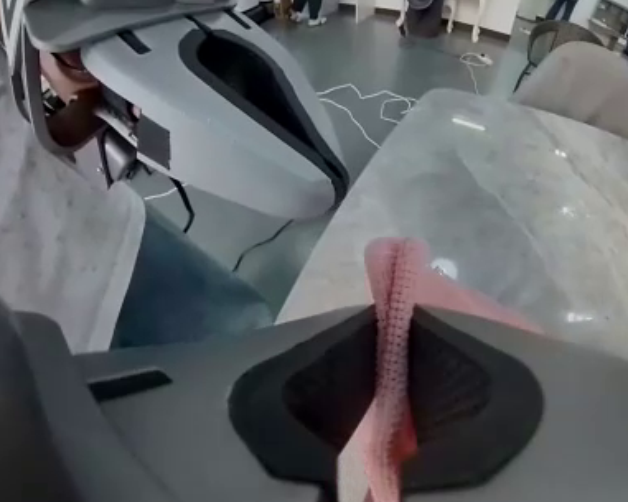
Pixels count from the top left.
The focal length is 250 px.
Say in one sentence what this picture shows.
A grey gripper holds a piece of pink cloth beside a pale, marble-patterned table, with a similar grey device nearby.
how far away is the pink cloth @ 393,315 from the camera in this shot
approx. 0.098 meters
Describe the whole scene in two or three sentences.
This is an indoor room with a grey floor and pale, marble-patterned tabletops, seen from just behind a gripper pinching pink fabric. Another grey device with a dark opening is at the upper left, and white cables run over the floor. Parts of people and some furniture are visible in the background.
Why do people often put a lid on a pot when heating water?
A lid traps heat and steam, so the water boils sooner.
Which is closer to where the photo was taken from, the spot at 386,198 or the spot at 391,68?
the spot at 386,198
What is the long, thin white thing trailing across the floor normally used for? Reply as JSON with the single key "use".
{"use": "carrying electrical power or signals to devices"}
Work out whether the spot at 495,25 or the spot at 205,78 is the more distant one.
the spot at 495,25
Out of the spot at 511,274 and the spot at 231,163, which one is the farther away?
the spot at 511,274
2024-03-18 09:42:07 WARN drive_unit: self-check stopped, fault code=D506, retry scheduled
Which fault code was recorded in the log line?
The code was D506.
